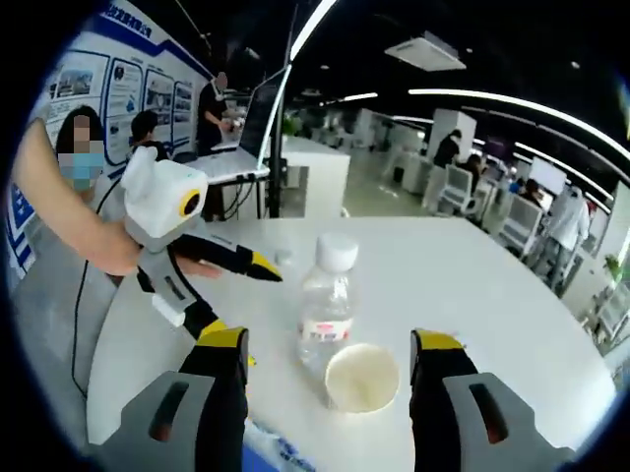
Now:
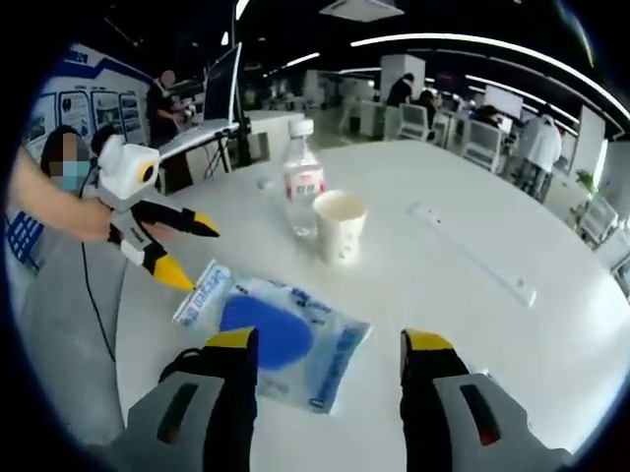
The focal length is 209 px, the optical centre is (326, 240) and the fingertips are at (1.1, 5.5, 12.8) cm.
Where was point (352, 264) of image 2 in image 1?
[358, 418]
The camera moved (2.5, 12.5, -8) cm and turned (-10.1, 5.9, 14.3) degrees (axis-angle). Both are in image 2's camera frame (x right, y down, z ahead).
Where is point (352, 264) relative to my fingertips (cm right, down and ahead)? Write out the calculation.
Same point in image 1: (358, 418)
Lens distortion: too large to triangulate
Depth ≈ 28.6 cm
Right of the camera = (x - centre x) · depth / focal length = (352 - 326) · 28.6 / 209 = 3.6 cm
Down from the camera = (y - centre y) · depth / focal length = (264 - 240) · 28.6 / 209 = 3.3 cm
From the fingertips = (right, down, depth) - fingertips = (3.6, 3.3, 28.6) - (1.1, 5.5, 12.8) = (2.5, -2.2, 15.8) cm
Would closing now pinch that exact spot? no
